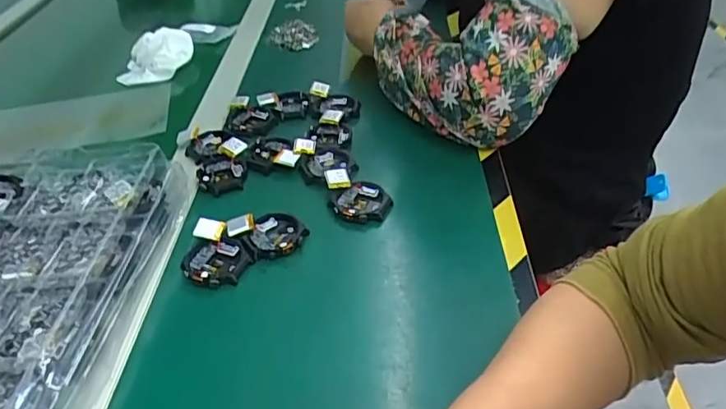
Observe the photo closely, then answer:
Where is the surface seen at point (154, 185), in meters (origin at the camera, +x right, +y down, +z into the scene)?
(-0.188, -0.017, 0.502)

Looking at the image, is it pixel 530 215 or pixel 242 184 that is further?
pixel 530 215

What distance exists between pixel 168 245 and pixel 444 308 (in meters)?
0.246

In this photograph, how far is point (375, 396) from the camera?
37.0 centimetres

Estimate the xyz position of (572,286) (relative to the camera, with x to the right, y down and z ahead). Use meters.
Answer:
(0.133, 0.052, 0.355)

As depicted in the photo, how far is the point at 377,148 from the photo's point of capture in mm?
577

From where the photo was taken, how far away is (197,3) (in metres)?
1.215

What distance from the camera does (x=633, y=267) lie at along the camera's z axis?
13.19 inches

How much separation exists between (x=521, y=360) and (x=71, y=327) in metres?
0.300

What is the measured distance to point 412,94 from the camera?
58.5 centimetres

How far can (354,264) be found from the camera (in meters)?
0.458

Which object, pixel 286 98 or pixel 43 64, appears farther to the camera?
pixel 43 64

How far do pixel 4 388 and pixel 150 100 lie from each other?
42.0 centimetres

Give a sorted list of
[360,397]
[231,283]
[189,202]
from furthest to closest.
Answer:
[189,202] > [231,283] > [360,397]

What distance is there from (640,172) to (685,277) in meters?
0.529

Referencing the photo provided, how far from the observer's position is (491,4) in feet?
1.737

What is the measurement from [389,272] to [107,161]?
280 mm

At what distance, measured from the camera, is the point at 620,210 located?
2.690ft

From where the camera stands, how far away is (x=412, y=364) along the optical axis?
385mm

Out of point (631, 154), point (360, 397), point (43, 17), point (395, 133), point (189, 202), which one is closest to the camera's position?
point (360, 397)

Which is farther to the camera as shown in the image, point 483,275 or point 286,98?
point 286,98

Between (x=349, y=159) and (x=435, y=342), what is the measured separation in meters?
0.220

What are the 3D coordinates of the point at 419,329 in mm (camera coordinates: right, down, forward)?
(42, 92, 409)
